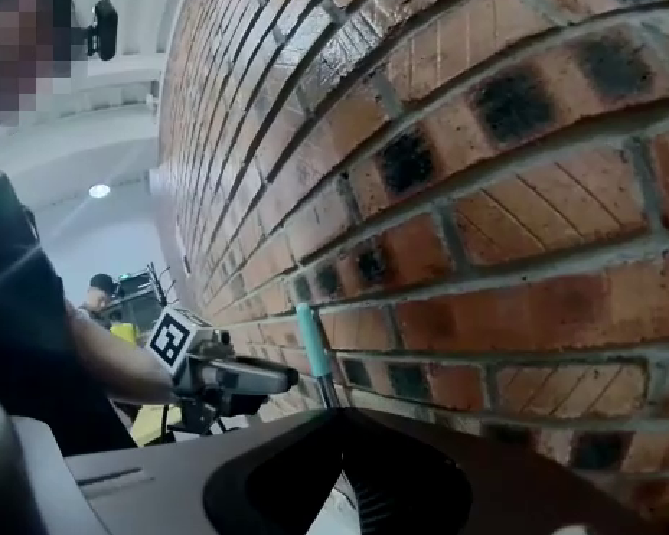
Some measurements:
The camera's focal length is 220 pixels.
Depth estimate for the spot at pixel (175,320), please. I need it in inches. -> 9.1 inches
Can you measure the spot at pixel (175,320) to the spot at pixel (271,134), in inches? -> 10.2 inches
i need the depth for the spot at pixel (460,244)
I need it in inches. -> 5.2 inches
What distance is the spot at pixel (189,364) from the camera at, in inches? -> 8.3 inches
I'm trying to figure out if the spot at pixel (271,134) or the spot at pixel (482,338) is closer to the camera. Which? -> The spot at pixel (482,338)
17 inches — is the spot at pixel (244,166) closer than that to the camera? -> Yes
how far is it the spot at pixel (189,364) to the spot at pixel (244,166)
I need it in inches. -> 11.7 inches
